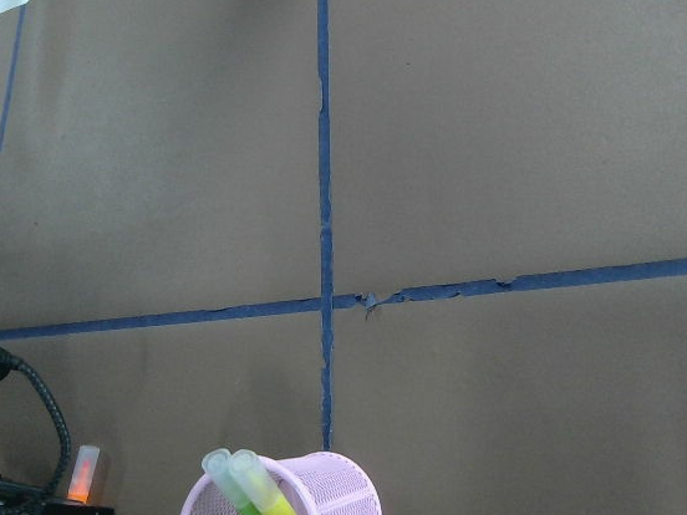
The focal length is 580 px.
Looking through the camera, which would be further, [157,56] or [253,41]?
[157,56]

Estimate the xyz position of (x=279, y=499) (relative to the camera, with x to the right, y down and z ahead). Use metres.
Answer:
(-0.035, 0.131, 0.314)

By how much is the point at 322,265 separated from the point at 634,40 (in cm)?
26.8

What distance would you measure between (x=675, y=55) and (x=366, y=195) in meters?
0.228

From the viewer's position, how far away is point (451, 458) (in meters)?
0.367

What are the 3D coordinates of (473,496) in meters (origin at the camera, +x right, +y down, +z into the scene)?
(0.080, 0.148, 0.356)

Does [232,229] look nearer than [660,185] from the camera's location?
No

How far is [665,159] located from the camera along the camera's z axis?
35.7cm

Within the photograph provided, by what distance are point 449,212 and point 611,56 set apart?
152 millimetres

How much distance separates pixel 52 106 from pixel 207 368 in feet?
1.183

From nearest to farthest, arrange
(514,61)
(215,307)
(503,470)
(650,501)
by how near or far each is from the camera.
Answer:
(650,501), (503,470), (514,61), (215,307)

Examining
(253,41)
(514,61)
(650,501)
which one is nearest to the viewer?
(650,501)

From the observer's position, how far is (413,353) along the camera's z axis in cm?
39.3

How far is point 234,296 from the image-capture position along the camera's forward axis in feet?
1.528

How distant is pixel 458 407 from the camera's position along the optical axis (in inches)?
14.68

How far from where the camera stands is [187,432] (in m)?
0.453

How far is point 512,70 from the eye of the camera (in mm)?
415

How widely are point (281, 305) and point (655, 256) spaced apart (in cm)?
26.0

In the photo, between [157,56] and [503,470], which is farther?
[157,56]

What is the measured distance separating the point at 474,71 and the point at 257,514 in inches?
13.15

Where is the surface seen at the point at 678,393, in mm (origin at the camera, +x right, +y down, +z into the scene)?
(191, 78, 325)

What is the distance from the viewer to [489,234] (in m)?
0.392

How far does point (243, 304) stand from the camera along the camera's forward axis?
460 millimetres
